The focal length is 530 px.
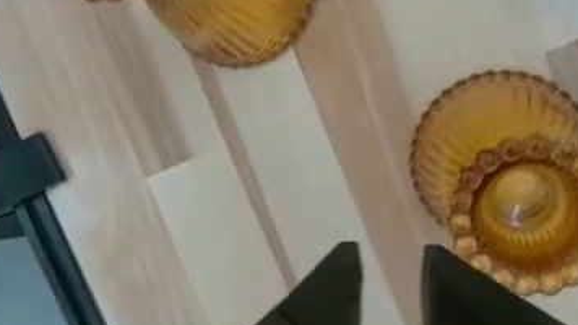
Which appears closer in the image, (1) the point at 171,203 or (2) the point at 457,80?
(2) the point at 457,80

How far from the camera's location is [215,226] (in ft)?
0.803

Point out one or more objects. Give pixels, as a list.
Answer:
- amber holder (518, 184)

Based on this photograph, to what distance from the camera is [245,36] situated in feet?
0.658

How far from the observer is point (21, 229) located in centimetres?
27.5

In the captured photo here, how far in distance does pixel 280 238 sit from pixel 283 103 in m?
0.060

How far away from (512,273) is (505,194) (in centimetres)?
2.1

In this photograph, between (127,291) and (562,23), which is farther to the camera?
(127,291)

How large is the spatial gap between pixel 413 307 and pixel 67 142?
177 mm

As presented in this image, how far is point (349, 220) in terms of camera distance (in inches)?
8.85

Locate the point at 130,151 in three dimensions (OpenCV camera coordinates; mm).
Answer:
(-72, -5, 251)

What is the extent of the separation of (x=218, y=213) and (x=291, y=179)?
0.039m

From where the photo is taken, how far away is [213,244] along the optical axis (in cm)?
24.7

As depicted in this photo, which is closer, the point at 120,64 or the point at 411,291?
the point at 411,291

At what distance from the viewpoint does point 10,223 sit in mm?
275

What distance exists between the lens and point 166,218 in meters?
0.252

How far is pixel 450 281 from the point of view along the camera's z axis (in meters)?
0.081

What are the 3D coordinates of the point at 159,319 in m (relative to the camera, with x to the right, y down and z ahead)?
(-0.063, 0.077, 0.263)
